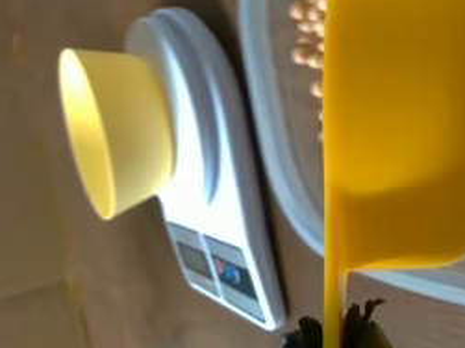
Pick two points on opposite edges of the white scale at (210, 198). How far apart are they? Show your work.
True size ~ 21.8 cm
Edges: (169, 7), (237, 312)
Apparent size = sqrt((237 - 169)**2 + (312 - 7)**2) = 312 px
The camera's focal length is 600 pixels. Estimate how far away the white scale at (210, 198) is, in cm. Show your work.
Depth = focal length * true size / apparent size = 600 * 21.8 / 312 = 41.9 cm
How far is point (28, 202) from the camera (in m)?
1.090
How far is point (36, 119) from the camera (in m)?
1.083
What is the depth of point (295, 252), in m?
0.373
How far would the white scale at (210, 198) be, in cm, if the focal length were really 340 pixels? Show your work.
Depth = focal length * true size / apparent size = 340 * 21.8 / 312 = 23.8 cm
